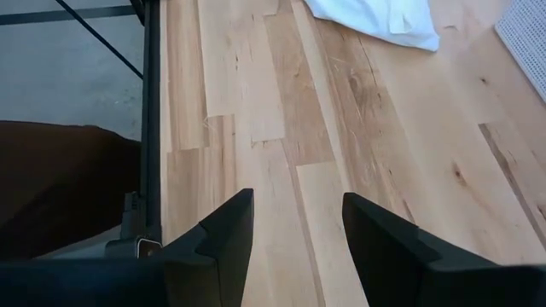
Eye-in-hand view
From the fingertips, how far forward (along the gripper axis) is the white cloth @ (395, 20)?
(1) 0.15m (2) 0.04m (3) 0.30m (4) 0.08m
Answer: 3
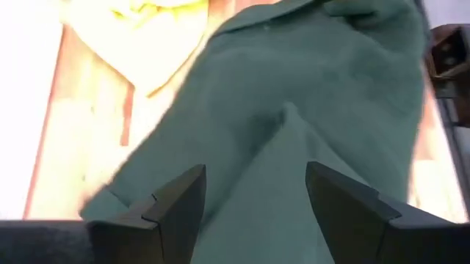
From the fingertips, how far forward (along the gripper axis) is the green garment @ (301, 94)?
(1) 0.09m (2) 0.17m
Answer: 2
